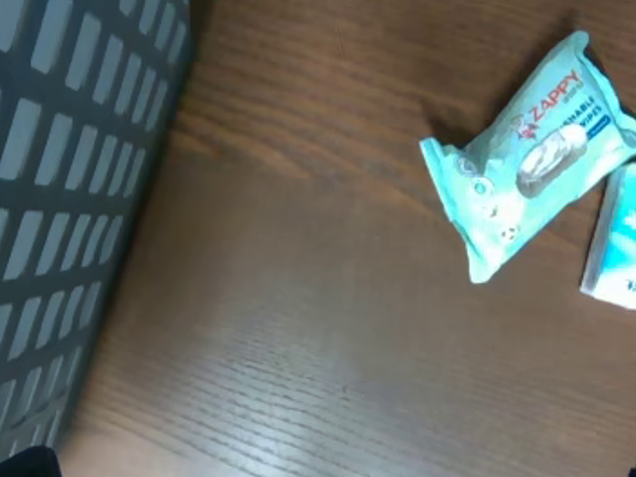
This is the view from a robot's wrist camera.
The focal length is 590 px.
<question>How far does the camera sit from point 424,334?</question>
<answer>33.8cm, roughly.</answer>
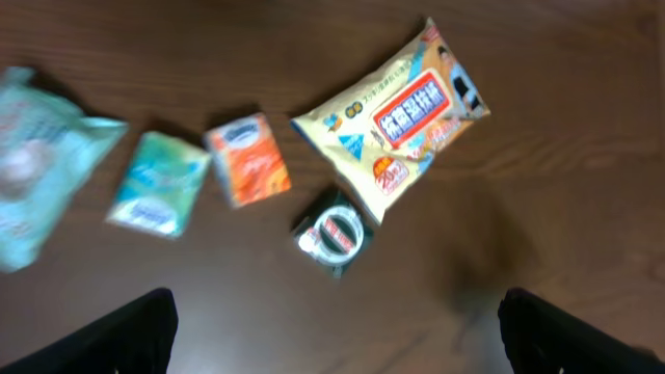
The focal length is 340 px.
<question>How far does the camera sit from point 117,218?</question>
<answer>25.3cm, roughly.</answer>
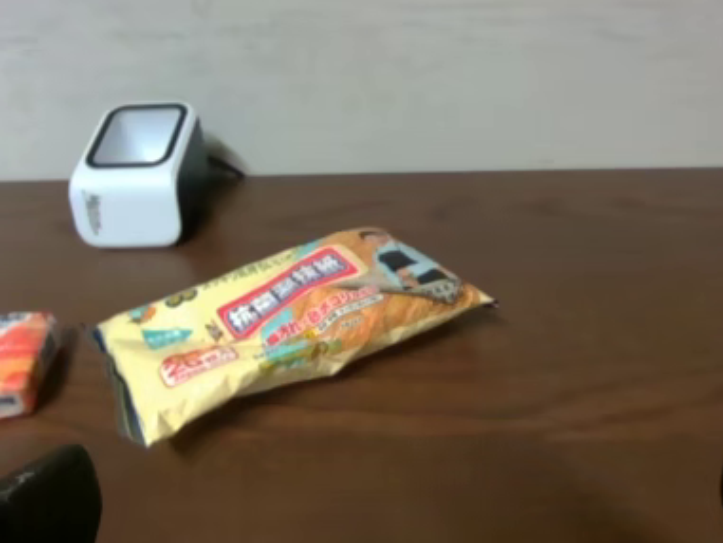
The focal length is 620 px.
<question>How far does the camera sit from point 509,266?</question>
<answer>44.8cm, roughly.</answer>
